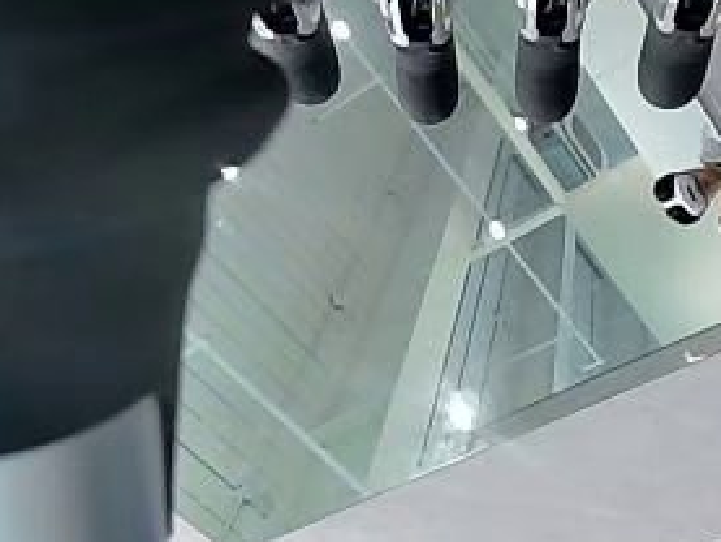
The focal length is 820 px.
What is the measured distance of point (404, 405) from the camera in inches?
29.18

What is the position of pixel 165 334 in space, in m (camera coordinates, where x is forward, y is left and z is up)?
(0.074, 0.017, -0.006)

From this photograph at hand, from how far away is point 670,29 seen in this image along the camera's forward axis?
169mm

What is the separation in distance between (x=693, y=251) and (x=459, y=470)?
34.1 centimetres

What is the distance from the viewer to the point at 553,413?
0.693m

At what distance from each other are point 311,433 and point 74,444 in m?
0.748

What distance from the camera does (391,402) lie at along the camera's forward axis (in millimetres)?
744

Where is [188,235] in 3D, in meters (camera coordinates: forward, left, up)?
(0.071, 0.014, 0.003)

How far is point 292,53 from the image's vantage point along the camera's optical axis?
15.1 centimetres

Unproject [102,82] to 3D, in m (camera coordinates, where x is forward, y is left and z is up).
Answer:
(0.056, 0.016, 0.012)

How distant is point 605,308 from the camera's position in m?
0.614

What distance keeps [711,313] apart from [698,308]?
0.011m

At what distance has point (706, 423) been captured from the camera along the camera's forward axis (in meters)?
0.670

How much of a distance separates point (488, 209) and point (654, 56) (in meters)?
0.417

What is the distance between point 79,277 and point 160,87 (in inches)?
0.58

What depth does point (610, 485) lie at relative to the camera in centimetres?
76.1

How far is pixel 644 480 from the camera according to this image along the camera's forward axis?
0.743 m
